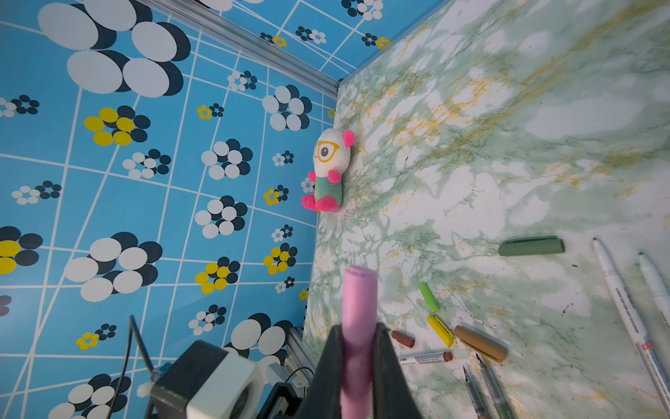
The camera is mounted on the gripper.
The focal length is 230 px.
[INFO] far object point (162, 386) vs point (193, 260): point (193, 260)
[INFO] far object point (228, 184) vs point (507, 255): point (228, 184)
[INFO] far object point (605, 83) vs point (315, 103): point (315, 103)
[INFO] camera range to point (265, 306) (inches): 26.6
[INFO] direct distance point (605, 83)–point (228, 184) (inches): 27.4
